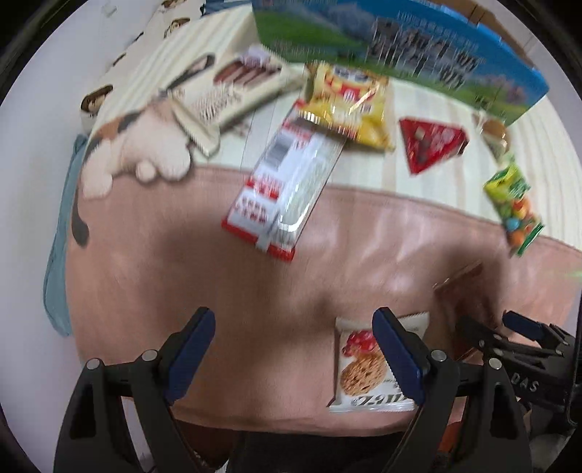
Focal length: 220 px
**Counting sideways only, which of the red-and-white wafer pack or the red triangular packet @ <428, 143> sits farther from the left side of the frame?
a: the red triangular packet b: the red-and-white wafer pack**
a

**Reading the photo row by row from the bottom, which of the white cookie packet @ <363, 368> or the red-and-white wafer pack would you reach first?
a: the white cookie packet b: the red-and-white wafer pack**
a

